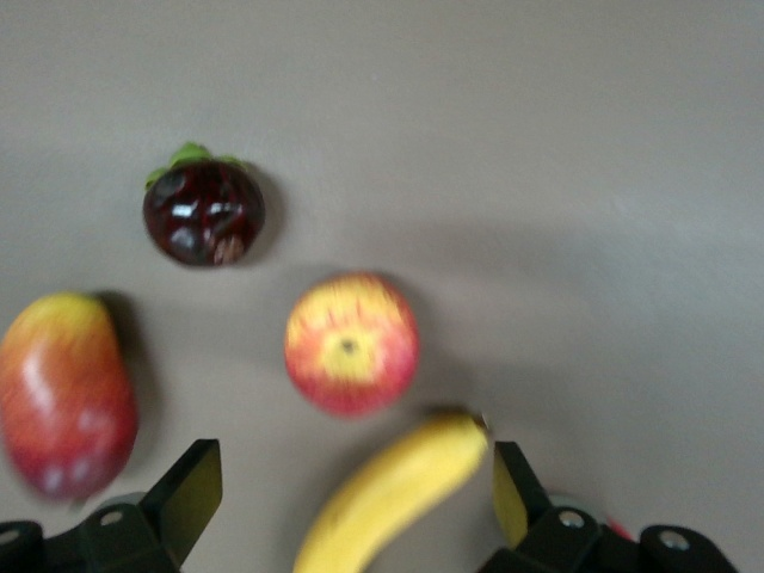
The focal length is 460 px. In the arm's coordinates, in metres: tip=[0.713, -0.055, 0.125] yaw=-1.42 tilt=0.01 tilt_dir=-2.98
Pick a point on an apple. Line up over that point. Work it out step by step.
Apple: pixel (351, 340)
Where the gripper would land: (365, 402)
Error right in the picture ≈ -0.005 m
Error up in the picture ≈ 0.032 m
Picture right, in the arm's axes = (cos(yaw), sin(yaw)) = (cos(-1.42), sin(-1.42)) = (0.150, -0.989)
Picture up, in the arm's axes = (-sin(yaw), cos(yaw)) = (0.989, 0.150)
Move = error right × picture right + error up × picture up = -0.005 × (0.150, -0.989) + 0.032 × (0.989, 0.150) = (0.031, 0.010) m
Goal = tip + move = (0.713, -0.055) + (0.031, 0.010) = (0.744, -0.045) m
Distance to move = √(0.031² + 0.010²) = 0.033 m
Lined up to begin with (within 0.02 m)? 0.033 ≥ 0.02, so no
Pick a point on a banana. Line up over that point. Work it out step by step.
Banana: pixel (427, 464)
Where the gripper would land: (365, 402)
Error right in the picture ≈ 0.033 m
Error up in the picture ≈ -0.047 m
Picture right, in the arm's axes = (cos(yaw), sin(yaw)) = (cos(-1.42), sin(-1.42)) = (0.150, -0.989)
Picture up, in the arm's axes = (-sin(yaw), cos(yaw)) = (0.989, 0.150)
Move = error right × picture right + error up × picture up = 0.033 × (0.150, -0.989) + (-0.047) × (0.989, 0.150) = (-0.042, -0.040) m
Goal = tip + move = (0.713, -0.055) + (-0.042, -0.040) = (0.671, -0.095) m
Distance to move = √((-0.042)² + (-0.040)²) = 0.058 m
Lined up to begin with (within 0.02 m)? 0.058 ≥ 0.02, so no
